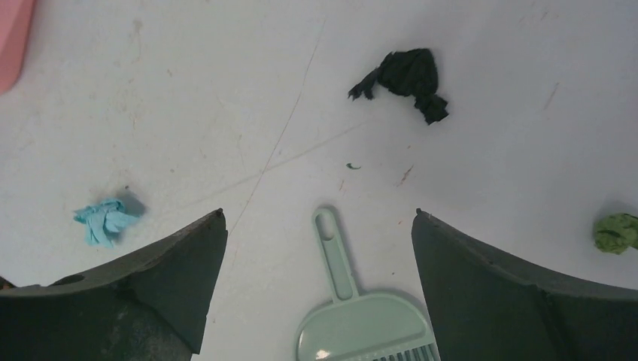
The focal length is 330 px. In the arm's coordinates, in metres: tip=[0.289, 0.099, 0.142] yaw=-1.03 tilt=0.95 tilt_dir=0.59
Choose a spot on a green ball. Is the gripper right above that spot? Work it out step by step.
Green ball: pixel (615, 232)
Spot straight below the gripper: (330, 209)
Offset right in the image ≈ 0.223 m
Offset up in the image ≈ -0.019 m
Image right, in the arm's axes = (cos(yaw), sin(yaw)) = (cos(-1.03), sin(-1.03)) = (0.515, -0.857)
Image up, in the arm's axes = (-sin(yaw), cos(yaw)) = (0.857, 0.515)
Move = offset right × image right + offset up × image up = 0.223 × (0.515, -0.857) + (-0.019) × (0.857, 0.515) = (0.099, -0.201) m
New position = tip + move = (0.289, 0.099) + (0.099, -0.201) = (0.388, -0.102) m
Distance to move = √(0.099² + (-0.201)²) = 0.224 m
Lined up (within 0.02 m)? 0.224 ≥ 0.02, so no
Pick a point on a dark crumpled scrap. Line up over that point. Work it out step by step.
Dark crumpled scrap: pixel (406, 75)
Spot straight below the gripper: (330, 209)
Offset right in the image ≈ 0.065 m
Offset up in the image ≈ 0.112 m
Image right, in the arm's axes = (cos(yaw), sin(yaw)) = (cos(-1.03), sin(-1.03)) = (0.515, -0.857)
Image up, in the arm's axes = (-sin(yaw), cos(yaw)) = (0.857, 0.515)
Move = offset right × image right + offset up × image up = 0.065 × (0.515, -0.857) + 0.112 × (0.857, 0.515) = (0.129, 0.002) m
New position = tip + move = (0.289, 0.099) + (0.129, 0.002) = (0.418, 0.101) m
Distance to move = √(0.129² + 0.002²) = 0.129 m
Lined up already (within 0.02 m)? 0.129 ≥ 0.02, so no
